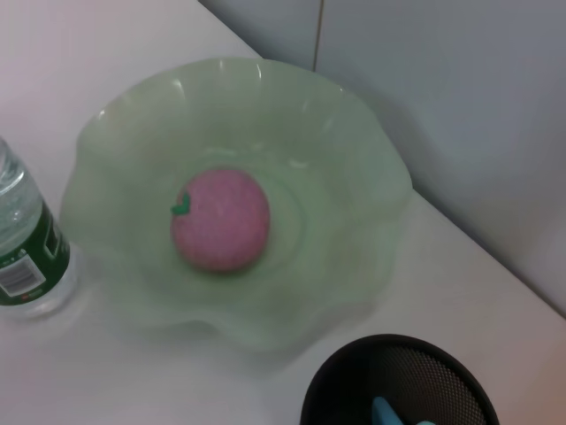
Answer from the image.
> what depth is pixel (195, 154) at
About 40.1 centimetres.
> How much more remote from the camera is pixel (181, 90) than pixel (497, 119)?
About 6.1 centimetres.
> Along the viewing direction, how far away is pixel (261, 57)?
About 48.5 centimetres.
> Pixel (110, 96) and pixel (139, 128): which is further from the camera?
Pixel (110, 96).
> Tell me how far it is between pixel (181, 90) and pixel (96, 378).
About 20.1 centimetres.
> what depth is pixel (96, 378) at
About 32.1 centimetres.
